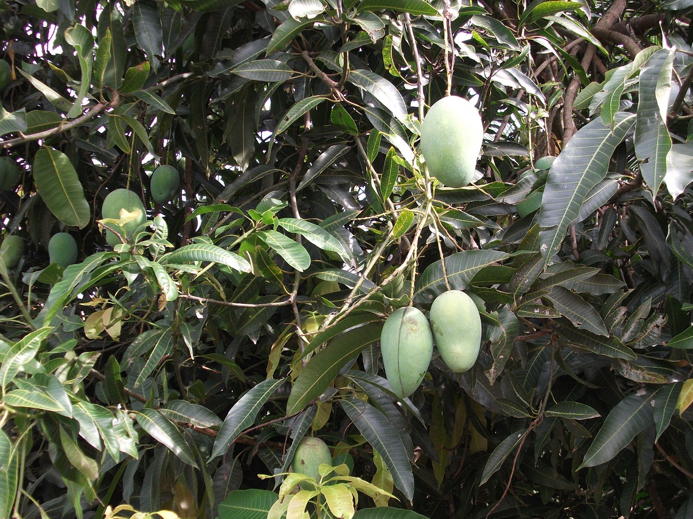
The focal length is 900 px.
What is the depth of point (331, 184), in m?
1.683
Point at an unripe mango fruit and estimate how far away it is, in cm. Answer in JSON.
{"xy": [406, 349], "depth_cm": 110.5}
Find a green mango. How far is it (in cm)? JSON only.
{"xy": [452, 141], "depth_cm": 112.7}
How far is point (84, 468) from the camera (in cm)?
124.7
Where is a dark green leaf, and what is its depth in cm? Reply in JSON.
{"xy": [330, 364], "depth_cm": 123.1}
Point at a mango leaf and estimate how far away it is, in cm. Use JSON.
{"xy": [577, 177], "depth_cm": 115.0}
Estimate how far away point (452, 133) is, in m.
1.127
